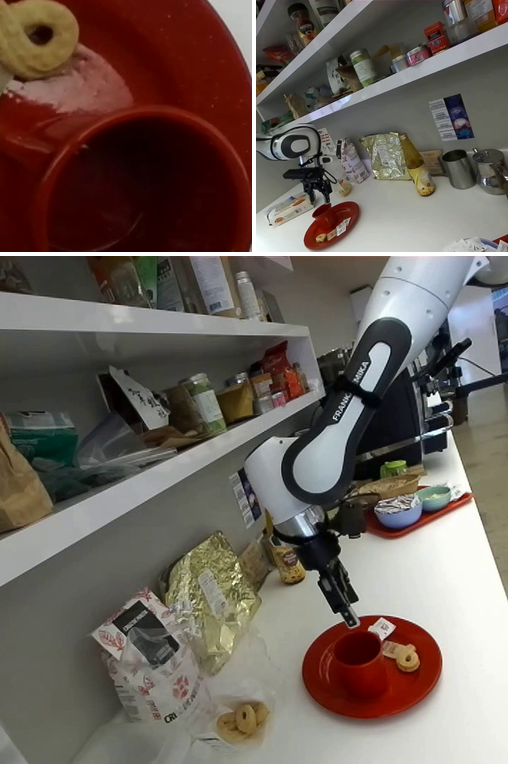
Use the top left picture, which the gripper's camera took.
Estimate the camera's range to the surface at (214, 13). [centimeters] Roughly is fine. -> Around 29 cm.
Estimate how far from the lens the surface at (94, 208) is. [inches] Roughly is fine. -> Around 11 in.
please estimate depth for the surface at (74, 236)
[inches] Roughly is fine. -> Around 11 in.
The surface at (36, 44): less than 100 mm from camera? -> Nope.
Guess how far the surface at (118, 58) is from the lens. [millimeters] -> Around 292 mm.
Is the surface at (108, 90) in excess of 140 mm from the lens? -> Yep.
